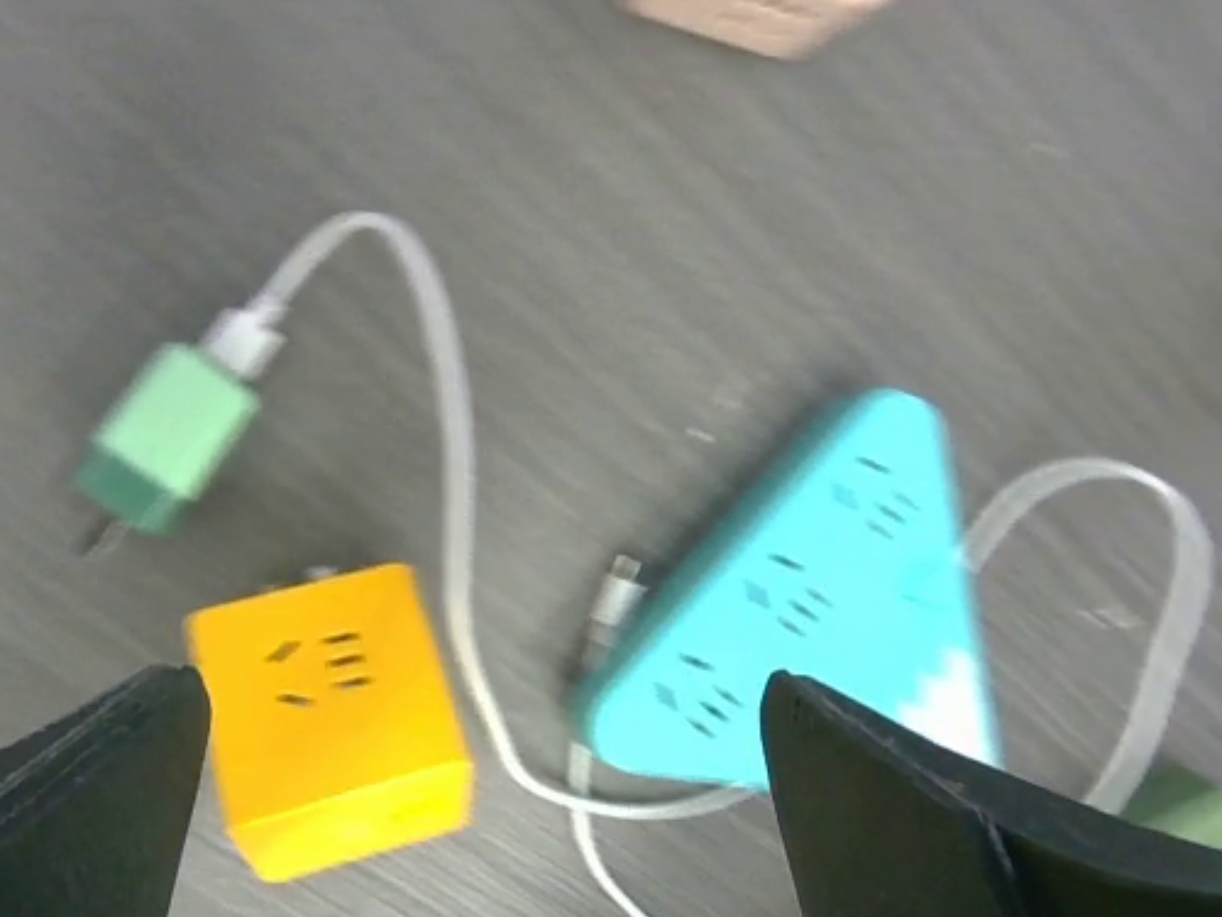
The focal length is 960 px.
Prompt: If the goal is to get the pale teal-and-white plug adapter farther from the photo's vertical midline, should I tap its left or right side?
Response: right

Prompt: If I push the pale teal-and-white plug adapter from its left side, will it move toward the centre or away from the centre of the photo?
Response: toward the centre

